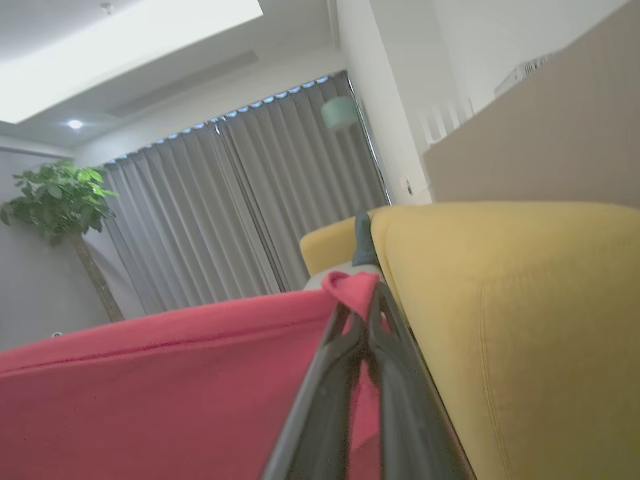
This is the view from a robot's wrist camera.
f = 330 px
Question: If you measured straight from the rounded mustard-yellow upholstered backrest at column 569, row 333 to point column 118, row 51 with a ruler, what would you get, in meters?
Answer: Approximately 3.498 meters.

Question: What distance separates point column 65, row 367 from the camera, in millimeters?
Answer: Approximately 163 millimeters.

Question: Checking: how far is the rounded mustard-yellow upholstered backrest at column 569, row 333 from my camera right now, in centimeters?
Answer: Approximately 29.0 centimeters.

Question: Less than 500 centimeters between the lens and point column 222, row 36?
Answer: Yes.

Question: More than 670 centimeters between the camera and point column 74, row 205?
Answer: No.

